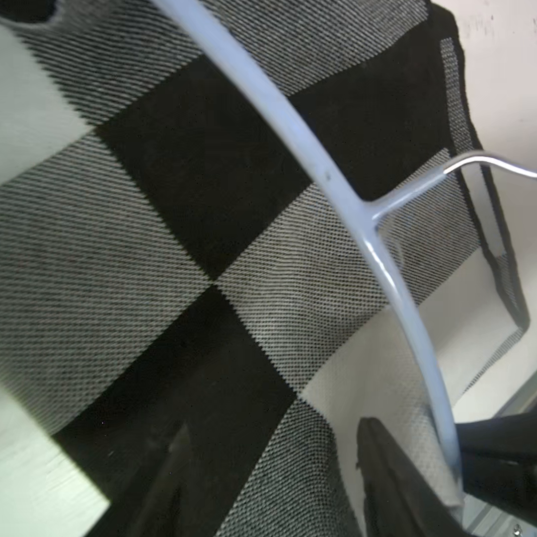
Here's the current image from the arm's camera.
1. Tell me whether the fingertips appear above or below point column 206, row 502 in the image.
above
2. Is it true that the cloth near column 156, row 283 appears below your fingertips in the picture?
no
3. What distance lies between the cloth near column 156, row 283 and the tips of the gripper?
82 millimetres
